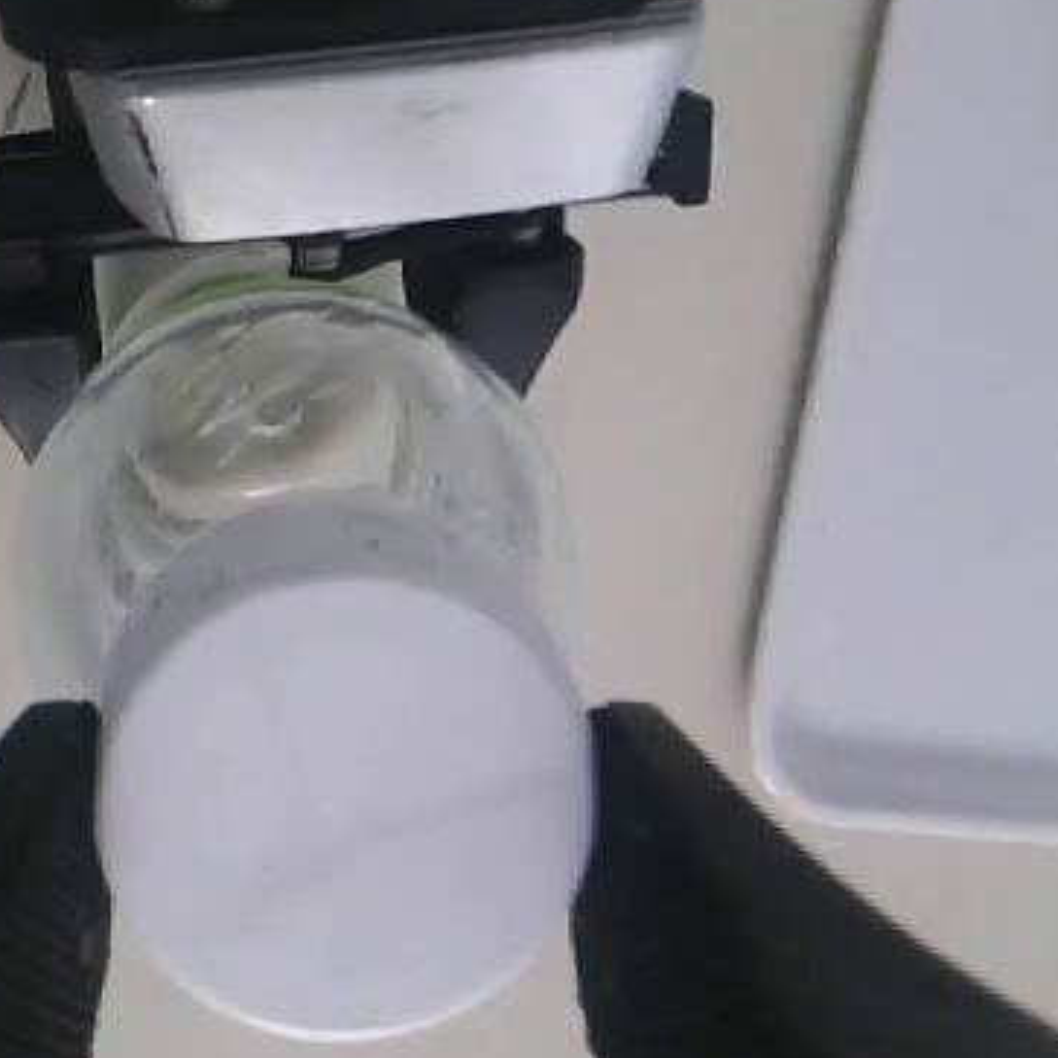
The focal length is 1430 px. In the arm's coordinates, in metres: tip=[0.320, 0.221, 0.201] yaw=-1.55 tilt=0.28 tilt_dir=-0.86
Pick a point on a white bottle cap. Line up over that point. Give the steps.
White bottle cap: at (348, 802)
Spot straight below the gripper: (108, 381)
Offset right in the picture ≈ -0.005 m, ignoring height (the point only appears right of the landing spot because of the viewpoint)
Offset up in the picture ≈ 0.010 m, ignoring height (the point only appears below the landing spot because of the viewpoint)
Picture right, in the arm's axes = (cos(yaw), sin(yaw)) = (cos(-1.55), sin(-1.55)) = (0.021, -1.000)
Picture up, in the arm's axes = (-sin(yaw), cos(yaw)) = (1.000, 0.021)
Move = offset right × picture right + offset up × picture up = -0.005 × (0.021, -1.000) + 0.010 × (1.000, 0.021) = (0.010, 0.005) m
Target = tip + move = (0.320, 0.221) + (0.010, 0.005) = (0.330, 0.226) m
Length of the move = √(0.010² + 0.005²) = 0.011 m
Lined up already (within 0.02 m)? 0.011 < 0.02, so yes
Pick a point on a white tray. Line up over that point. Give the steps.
White tray: at (1015, 622)
Spot straight below the gripper: (108, 381)
Offset right in the picture ≈ 0.261 m
Offset up in the picture ≈ -0.075 m
Picture right, in the arm's axes = (cos(yaw), sin(yaw)) = (cos(-1.55), sin(-1.55)) = (0.021, -1.000)
Picture up, in the arm's axes = (-sin(yaw), cos(yaw)) = (1.000, 0.021)
Move = offset right × picture right + offset up × picture up = 0.261 × (0.021, -1.000) + (-0.075) × (1.000, 0.021) = (-0.070, -0.263) m
Target = tip + move = (0.320, 0.221) + (-0.070, -0.263) = (0.250, -0.042) m
Length of the move = √((-0.070)² + (-0.263)²) = 0.272 m
Lined up already (within 0.02 m)? 0.272 ≥ 0.02, so no
